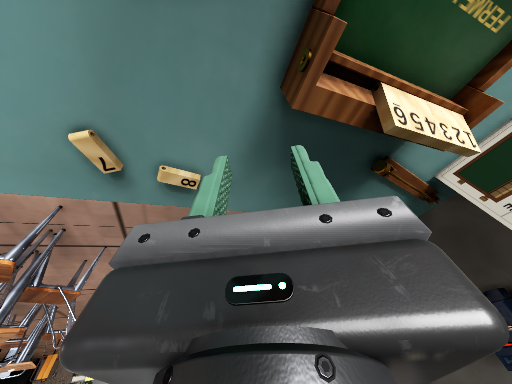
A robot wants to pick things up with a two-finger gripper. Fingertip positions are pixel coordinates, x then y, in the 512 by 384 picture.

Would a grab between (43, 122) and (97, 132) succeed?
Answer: No

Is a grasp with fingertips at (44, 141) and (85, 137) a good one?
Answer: No

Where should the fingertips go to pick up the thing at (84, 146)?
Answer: [[77, 150], [116, 147]]

